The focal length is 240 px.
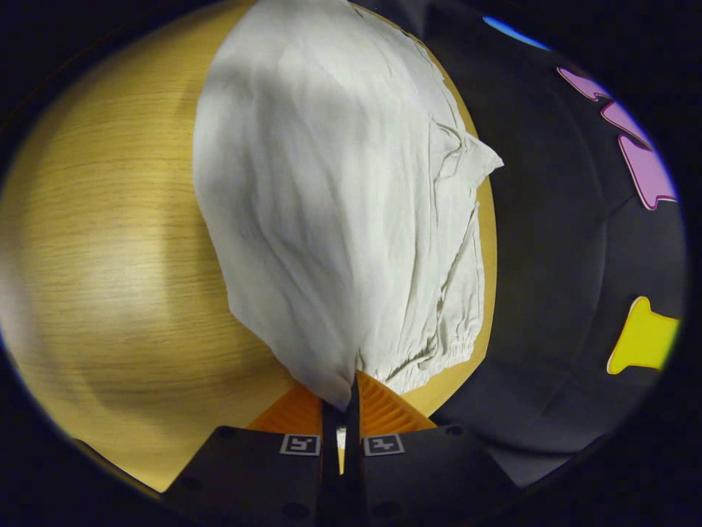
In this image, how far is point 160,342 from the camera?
0.08m

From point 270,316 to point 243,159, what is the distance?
0.307ft

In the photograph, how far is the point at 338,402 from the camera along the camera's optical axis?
98mm

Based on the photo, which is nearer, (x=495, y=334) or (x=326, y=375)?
(x=326, y=375)

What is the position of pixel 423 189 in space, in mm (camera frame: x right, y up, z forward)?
(66, 75, 194)

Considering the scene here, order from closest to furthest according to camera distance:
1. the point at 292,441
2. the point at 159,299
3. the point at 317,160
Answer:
the point at 292,441 < the point at 159,299 < the point at 317,160

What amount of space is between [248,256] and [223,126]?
0.08 meters

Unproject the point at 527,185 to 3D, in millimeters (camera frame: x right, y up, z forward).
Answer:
(355, 178, 346)

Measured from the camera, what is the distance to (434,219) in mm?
206

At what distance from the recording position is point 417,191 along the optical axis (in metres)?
0.19

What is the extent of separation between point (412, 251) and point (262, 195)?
0.12 m

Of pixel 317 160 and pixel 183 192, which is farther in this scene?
pixel 317 160

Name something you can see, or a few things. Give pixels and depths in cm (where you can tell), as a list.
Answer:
- tabletop (109,241)
- trousers (336,197): 13.2 cm

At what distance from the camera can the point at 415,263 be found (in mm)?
182

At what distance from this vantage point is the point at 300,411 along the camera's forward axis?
0.293 feet

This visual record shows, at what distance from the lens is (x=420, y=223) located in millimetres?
187

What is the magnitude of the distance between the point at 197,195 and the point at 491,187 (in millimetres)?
536

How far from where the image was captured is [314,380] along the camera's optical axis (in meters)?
0.11
